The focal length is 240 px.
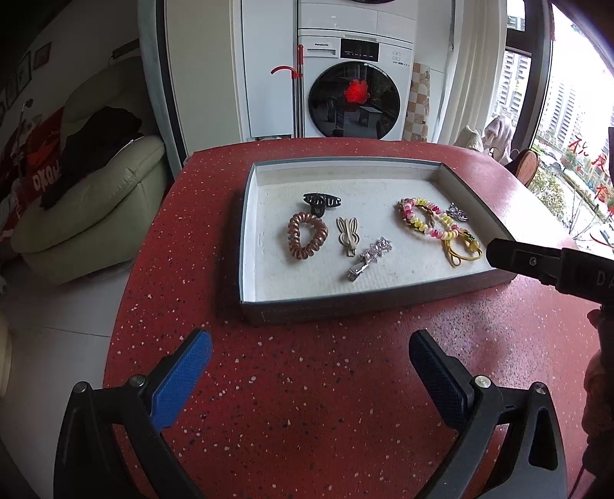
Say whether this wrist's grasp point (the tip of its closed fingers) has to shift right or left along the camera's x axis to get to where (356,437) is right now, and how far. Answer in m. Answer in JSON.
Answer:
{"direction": "right", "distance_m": 0.031}

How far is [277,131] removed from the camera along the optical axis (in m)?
1.14

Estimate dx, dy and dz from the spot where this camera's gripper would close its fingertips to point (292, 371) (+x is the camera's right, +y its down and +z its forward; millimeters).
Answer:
(-12, 42, 25)

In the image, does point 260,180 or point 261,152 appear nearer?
point 260,180

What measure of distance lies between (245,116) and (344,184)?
3.422ft

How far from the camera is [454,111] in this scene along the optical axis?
896 mm

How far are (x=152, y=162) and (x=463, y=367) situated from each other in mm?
1000

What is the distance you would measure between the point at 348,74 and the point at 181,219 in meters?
1.12

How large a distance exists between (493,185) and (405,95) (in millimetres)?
982

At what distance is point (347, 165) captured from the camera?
0.30 metres

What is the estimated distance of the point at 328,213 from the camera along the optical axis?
263 millimetres

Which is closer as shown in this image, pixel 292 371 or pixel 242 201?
pixel 292 371

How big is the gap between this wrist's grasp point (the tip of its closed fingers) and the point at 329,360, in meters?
0.05

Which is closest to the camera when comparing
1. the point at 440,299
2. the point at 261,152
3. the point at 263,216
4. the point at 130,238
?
the point at 440,299

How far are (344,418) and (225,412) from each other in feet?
0.27

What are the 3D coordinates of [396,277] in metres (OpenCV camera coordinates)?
(0.079, 0.013, 0.205)

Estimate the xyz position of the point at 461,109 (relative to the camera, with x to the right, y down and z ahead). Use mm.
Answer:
(791, -801, 856)

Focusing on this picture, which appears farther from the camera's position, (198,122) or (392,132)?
(392,132)

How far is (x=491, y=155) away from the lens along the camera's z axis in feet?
2.26

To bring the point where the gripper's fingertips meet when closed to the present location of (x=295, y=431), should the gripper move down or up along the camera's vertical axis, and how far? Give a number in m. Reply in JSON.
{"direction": "down", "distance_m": 0.076}

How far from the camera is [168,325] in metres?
0.18

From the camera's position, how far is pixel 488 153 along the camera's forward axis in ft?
2.21

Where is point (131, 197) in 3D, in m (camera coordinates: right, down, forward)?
(-0.624, -0.227, 0.634)

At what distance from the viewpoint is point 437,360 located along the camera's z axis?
0.259ft

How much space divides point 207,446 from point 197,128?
102.8 cm

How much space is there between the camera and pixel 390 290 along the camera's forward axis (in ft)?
0.52

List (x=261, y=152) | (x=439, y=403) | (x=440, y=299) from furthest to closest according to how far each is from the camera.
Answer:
(x=261, y=152) → (x=440, y=299) → (x=439, y=403)
